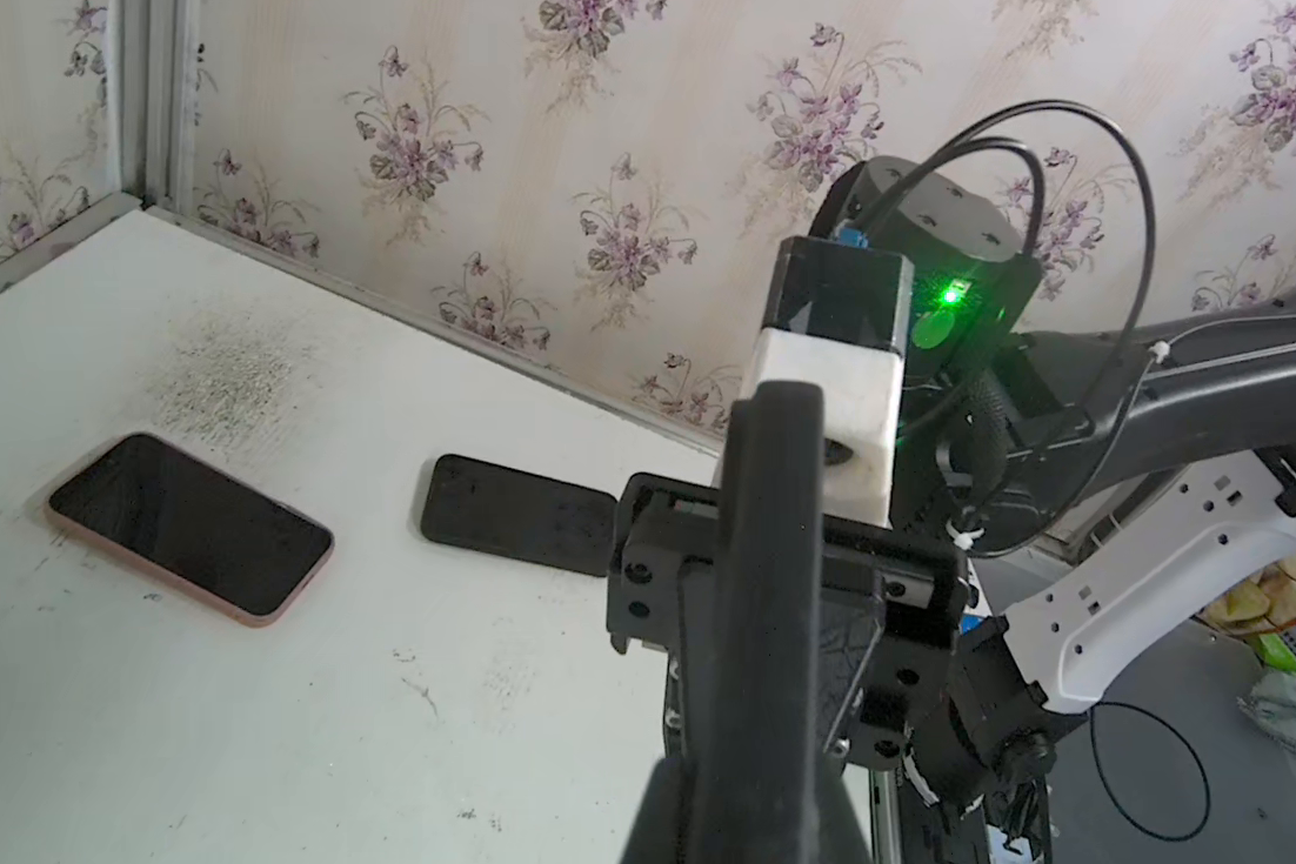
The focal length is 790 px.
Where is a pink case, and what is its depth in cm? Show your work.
Pixel: (189, 524)
Opposite edges: (79, 469), (306, 584)
Span in the image = sqrt((306 - 79)^2 + (584 - 469)^2) = 254 px
Physical span ≈ 15.2 cm
Depth = focal length * physical span / span in the image = 790 * 15.2 / 254 = 47.3 cm
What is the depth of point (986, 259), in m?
0.25
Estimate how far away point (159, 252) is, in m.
0.65
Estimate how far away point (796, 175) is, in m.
0.72
